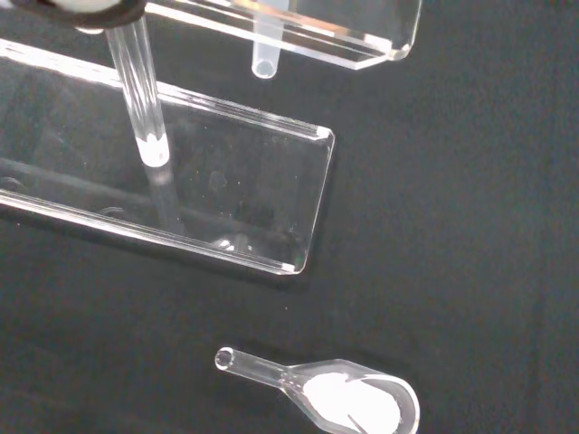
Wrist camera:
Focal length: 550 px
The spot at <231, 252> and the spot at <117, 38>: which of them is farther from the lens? The spot at <231, 252>.
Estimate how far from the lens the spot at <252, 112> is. Around 345 millimetres.
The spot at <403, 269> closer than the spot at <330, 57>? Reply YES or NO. NO.
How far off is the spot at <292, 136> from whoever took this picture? Around 342 millimetres.
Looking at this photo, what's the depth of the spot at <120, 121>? Around 331 millimetres.
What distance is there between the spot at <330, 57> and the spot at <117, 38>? Around 109 millimetres.
